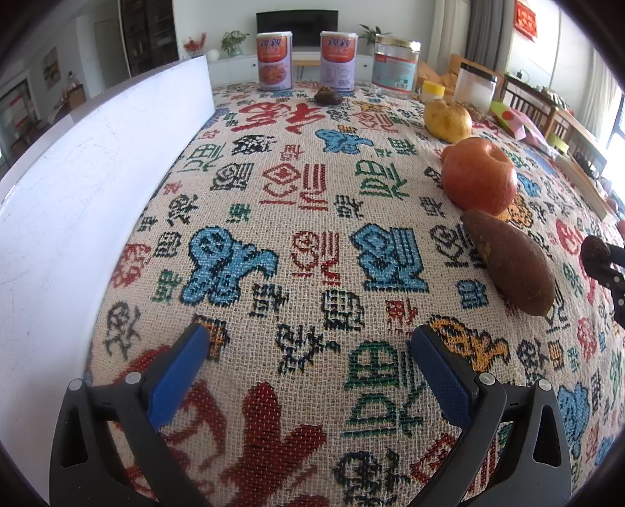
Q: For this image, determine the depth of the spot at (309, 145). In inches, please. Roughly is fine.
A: ~9 inches.
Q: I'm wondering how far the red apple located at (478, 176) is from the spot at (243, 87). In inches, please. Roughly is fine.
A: ~18 inches.
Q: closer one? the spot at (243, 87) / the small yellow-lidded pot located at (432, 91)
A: The small yellow-lidded pot located at (432, 91).
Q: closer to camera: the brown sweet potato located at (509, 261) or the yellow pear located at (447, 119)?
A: The brown sweet potato.
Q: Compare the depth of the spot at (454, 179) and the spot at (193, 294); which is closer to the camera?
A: The spot at (193, 294).
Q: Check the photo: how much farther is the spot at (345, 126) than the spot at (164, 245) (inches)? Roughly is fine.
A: ~4 inches.
